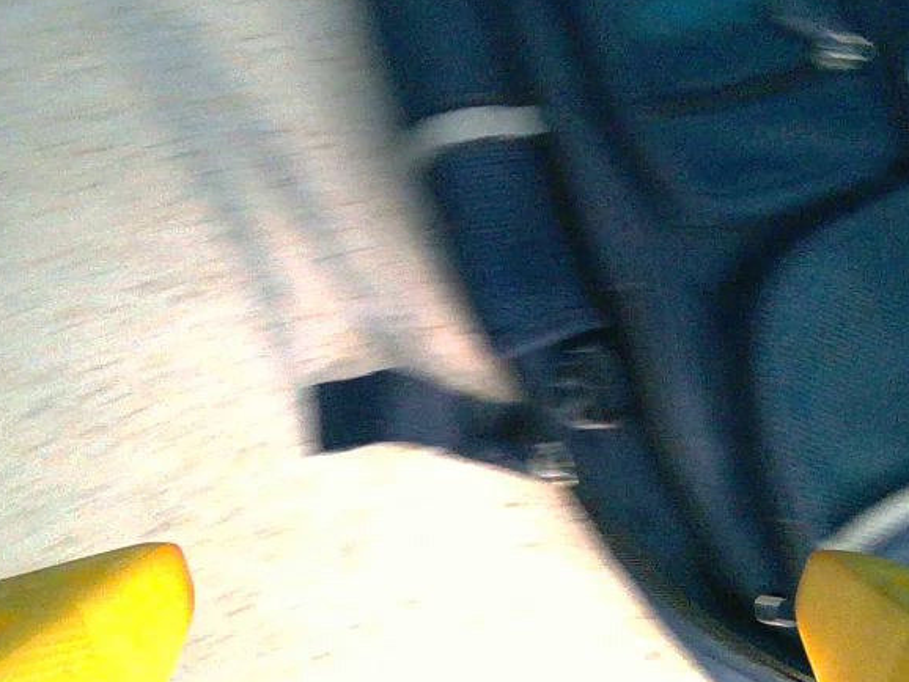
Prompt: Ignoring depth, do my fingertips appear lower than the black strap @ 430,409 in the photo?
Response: Yes.

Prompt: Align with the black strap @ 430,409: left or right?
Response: Left.

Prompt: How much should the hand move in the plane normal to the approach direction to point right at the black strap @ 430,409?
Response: 0.9 in to the left, 1.5 in down.

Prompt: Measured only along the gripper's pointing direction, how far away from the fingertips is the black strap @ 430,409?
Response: ~4.4 in.

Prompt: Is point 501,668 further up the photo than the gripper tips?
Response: No.

